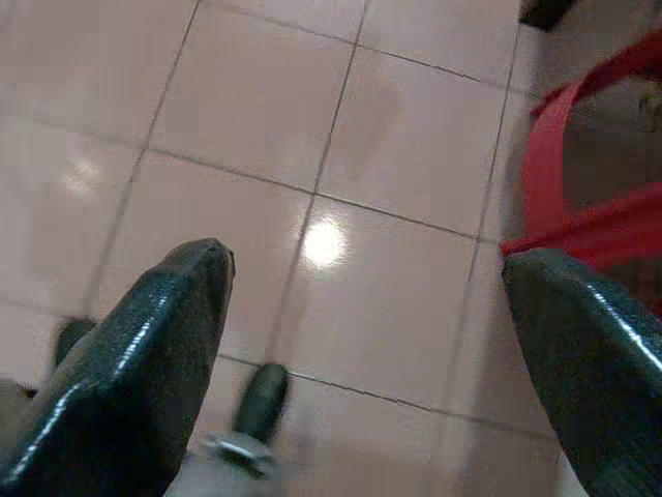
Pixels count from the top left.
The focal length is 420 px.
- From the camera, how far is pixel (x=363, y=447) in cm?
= 66.2
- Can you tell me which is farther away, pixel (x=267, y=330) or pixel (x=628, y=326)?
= pixel (x=267, y=330)
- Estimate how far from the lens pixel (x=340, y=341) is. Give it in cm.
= 68.4
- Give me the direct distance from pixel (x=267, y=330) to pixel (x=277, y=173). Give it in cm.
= 26.5
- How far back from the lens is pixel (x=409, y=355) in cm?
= 69.0
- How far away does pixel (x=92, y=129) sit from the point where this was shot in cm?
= 70.4
